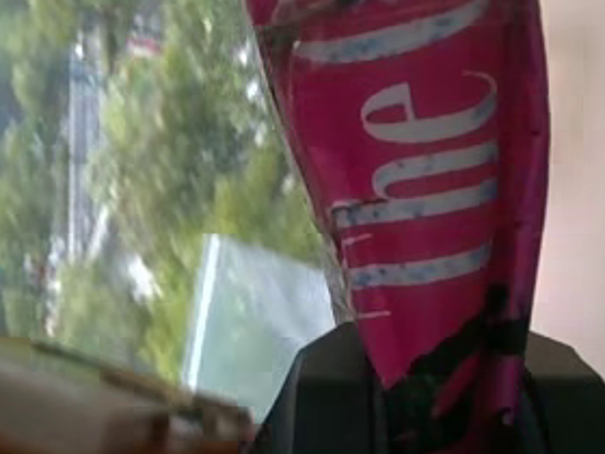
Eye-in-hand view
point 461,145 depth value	71 mm
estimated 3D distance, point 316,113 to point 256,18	11 mm
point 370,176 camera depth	72 mm
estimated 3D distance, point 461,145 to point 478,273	11 mm
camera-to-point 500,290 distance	71 mm
